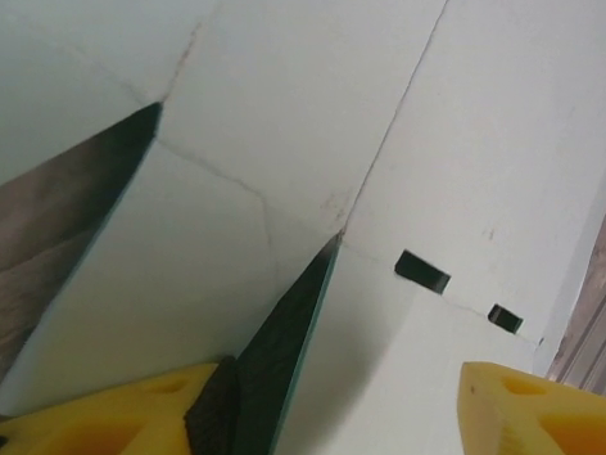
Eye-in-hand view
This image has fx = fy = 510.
Measured from the camera, the point at (351, 409) is 110 millimeters away.
Measured from the camera, the point at (94, 406) is 75 millimeters away.
Measured from the camera, the point at (339, 355) is 104 millimeters away.
Measured from the camera, the point at (185, 435) is 71 millimeters away.
Measured from the camera, the point at (598, 125) is 160 millimeters away.
Measured from the camera, the point at (195, 77) is 76 millimeters away.
The camera sees the point at (266, 28) at a depth of 81 millimeters.
